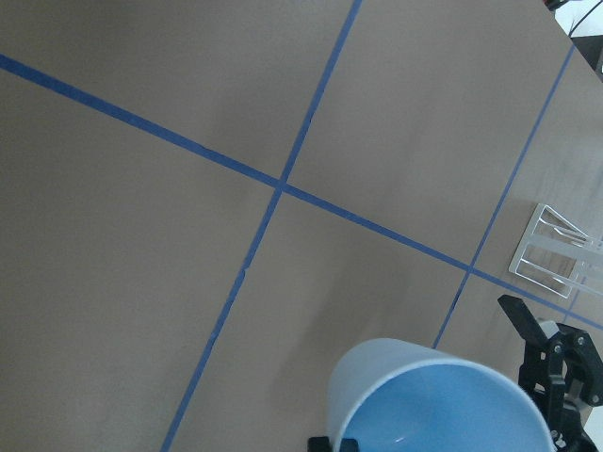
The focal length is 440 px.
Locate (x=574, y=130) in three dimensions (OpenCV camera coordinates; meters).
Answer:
(0.477, -0.172, 0.765)

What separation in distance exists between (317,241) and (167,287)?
0.601ft

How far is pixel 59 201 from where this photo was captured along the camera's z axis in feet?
1.232

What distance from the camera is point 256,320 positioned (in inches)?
20.40

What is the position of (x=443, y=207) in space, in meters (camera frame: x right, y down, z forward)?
(0.206, -0.031, 0.639)

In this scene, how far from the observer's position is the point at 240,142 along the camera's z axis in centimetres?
44.8

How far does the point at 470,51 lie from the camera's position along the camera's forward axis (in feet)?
1.913

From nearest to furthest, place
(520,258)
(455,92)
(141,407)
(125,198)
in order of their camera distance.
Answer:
(125,198)
(141,407)
(455,92)
(520,258)

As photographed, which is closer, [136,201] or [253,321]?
[136,201]

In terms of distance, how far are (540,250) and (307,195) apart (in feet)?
1.761

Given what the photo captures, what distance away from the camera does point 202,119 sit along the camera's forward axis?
42.0 cm

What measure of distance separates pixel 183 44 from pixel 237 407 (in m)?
0.412

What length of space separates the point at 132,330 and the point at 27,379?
0.097m

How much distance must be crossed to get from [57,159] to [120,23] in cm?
12.5

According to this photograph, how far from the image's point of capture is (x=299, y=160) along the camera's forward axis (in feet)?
1.605

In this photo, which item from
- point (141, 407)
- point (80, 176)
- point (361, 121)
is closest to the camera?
point (80, 176)

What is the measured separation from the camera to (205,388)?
505 mm

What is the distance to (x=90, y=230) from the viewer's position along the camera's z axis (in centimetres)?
39.5

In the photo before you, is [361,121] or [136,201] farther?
[361,121]

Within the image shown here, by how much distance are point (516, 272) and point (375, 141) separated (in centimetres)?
42.9

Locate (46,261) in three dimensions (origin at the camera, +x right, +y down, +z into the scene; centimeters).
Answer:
(-22.3, 2.9, 38.3)

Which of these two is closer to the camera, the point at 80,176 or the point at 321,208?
the point at 80,176

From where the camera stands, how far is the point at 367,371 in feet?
0.731
